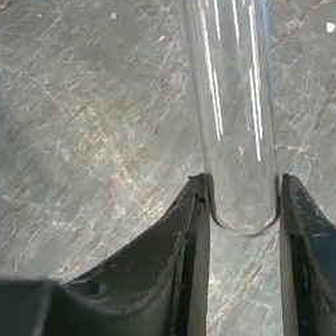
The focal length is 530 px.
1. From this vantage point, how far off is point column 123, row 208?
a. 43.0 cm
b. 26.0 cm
b. 26.0 cm
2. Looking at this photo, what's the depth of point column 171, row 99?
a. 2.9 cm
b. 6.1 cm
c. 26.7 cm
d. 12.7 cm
c. 26.7 cm
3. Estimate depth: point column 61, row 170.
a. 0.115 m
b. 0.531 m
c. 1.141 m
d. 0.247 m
d. 0.247 m
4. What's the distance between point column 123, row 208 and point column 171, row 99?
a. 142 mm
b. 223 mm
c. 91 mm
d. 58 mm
d. 58 mm
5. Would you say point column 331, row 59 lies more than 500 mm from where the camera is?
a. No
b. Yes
a. No
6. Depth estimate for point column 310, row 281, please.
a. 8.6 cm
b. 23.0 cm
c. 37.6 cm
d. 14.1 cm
a. 8.6 cm
